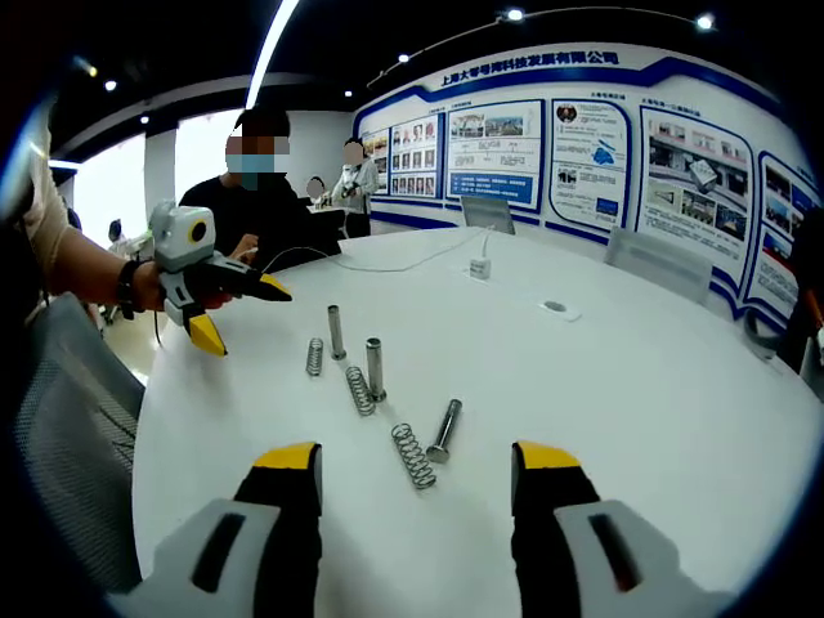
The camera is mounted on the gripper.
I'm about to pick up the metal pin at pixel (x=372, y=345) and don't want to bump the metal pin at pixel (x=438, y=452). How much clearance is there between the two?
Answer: 5.7 cm
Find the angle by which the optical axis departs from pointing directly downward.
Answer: 64 degrees
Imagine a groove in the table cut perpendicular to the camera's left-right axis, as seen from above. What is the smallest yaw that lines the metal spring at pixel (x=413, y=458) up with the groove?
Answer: 22 degrees
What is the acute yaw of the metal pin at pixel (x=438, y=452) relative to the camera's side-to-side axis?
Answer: 66 degrees
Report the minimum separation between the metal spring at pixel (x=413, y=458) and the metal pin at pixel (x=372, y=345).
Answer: 3.3 cm
